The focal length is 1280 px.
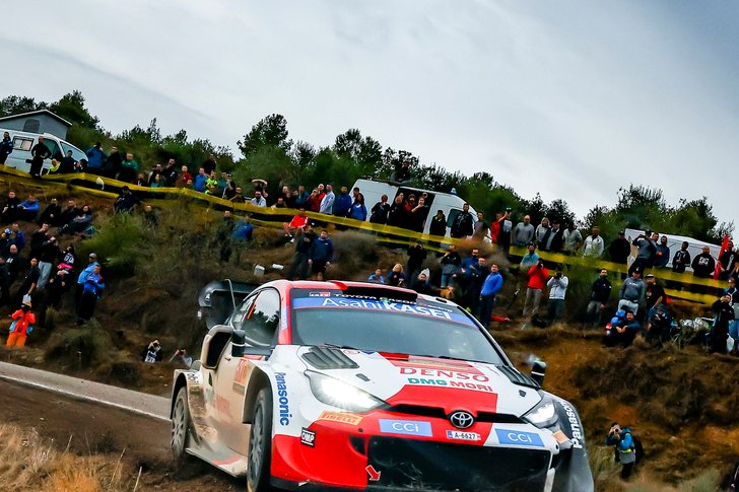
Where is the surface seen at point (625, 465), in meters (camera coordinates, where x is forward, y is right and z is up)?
(22.75, 4.52, -3.88)

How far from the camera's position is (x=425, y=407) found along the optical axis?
8718mm

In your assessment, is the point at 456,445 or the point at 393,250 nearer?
the point at 456,445

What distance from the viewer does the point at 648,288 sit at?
29.4 m

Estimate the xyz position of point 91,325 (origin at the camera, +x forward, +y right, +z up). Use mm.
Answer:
(29930, -6574, -1873)

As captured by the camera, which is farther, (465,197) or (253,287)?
(465,197)

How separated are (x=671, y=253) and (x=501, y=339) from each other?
896 centimetres

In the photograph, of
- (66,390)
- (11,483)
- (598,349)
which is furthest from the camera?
(598,349)

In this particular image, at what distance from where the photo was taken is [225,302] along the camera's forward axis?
41.3 ft

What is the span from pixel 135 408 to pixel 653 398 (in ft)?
45.6

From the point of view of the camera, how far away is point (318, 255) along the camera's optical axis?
96.6ft

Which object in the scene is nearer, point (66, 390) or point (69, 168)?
point (66, 390)

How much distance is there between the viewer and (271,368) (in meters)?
9.34

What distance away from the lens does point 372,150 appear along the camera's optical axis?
78242 mm

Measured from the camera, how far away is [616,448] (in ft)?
73.7

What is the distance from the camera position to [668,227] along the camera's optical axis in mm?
53692

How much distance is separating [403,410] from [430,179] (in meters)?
59.1

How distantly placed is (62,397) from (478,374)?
9.89 metres

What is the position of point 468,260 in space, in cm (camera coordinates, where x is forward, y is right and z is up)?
(2800, 215, -31)

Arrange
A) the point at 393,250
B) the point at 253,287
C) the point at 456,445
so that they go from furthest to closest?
the point at 393,250 > the point at 253,287 > the point at 456,445

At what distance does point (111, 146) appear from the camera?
2619 inches

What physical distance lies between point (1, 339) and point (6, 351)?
1.65m

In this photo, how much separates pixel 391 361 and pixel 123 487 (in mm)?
2764
